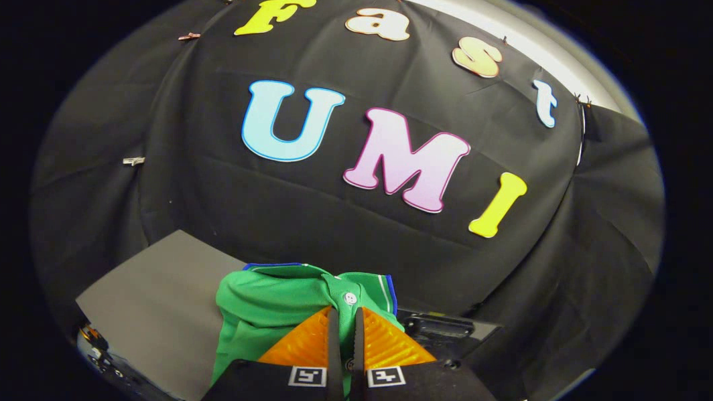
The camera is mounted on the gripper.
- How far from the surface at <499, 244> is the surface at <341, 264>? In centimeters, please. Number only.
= 65.2
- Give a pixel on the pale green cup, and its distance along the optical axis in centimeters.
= Not in frame.
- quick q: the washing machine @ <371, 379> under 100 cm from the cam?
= No washing machine visible.
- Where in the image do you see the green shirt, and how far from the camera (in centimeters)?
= <278, 308>, 11.8 cm
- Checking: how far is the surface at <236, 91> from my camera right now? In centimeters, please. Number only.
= 60.3
